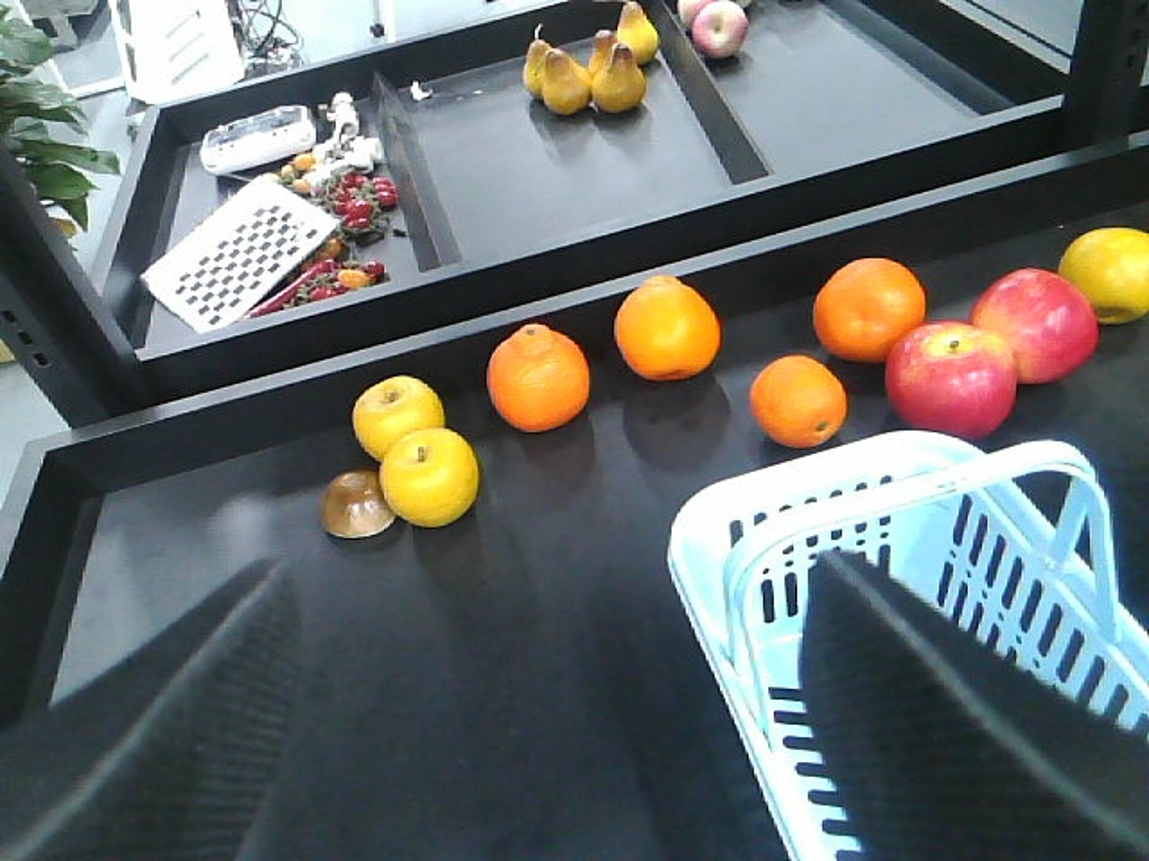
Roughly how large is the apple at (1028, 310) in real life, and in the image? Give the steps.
True size ≈ 8.9 cm
Edge pixels: (1002, 278), (1076, 368)
Apparent size = √((1076 − 1002)² + (368 − 278)²) = 117 px
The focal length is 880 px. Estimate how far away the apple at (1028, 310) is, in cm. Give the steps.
Distance = focal length × true size ÷ apparent size = 880 × 8.9 ÷ 117 = 66.9 cm
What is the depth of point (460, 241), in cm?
108.2
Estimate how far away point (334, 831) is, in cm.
56.8
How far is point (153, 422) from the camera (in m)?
0.81
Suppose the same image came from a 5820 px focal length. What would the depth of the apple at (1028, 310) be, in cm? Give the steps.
Distance = focal length × true size ÷ apparent size = 5820 × 8.9 ÷ 117 = 442.7 cm
